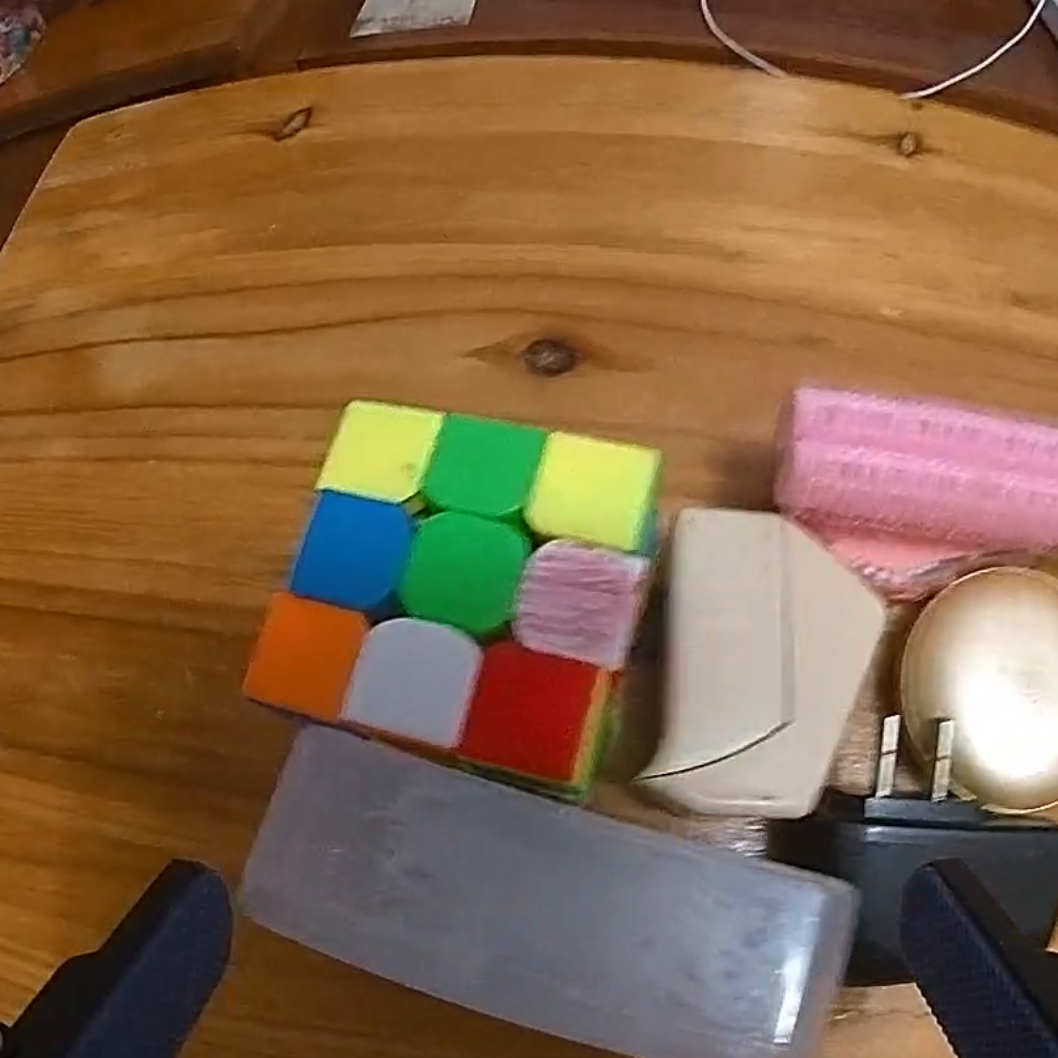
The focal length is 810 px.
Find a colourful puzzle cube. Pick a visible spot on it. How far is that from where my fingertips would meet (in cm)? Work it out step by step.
Where the fingertips would meet: pixel (558, 846), depth ~ 13.1 cm
Colourful puzzle cube: pixel (461, 595), depth ~ 11.9 cm
Ahead = object depth - fingertip depth = 11.9 - 13.1 = -1.2 cm
Right of the fingertips ~ -1.4 cm
Down from the fingertips ~ -4.1 cm
Distance = sqrt(ahead**2 + right**2 + down**2) = sqrt((-1.2)**2 + (-1.4)**2 + (-4.1)**2) = 4.5 cm
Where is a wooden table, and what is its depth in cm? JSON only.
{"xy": [324, 261], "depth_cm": 20.2}
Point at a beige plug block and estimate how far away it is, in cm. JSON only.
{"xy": [756, 667], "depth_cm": 14.5}
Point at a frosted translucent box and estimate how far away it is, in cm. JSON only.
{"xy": [546, 922], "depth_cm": 10.3}
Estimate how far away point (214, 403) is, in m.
0.192
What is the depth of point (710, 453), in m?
0.182
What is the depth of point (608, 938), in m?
0.102
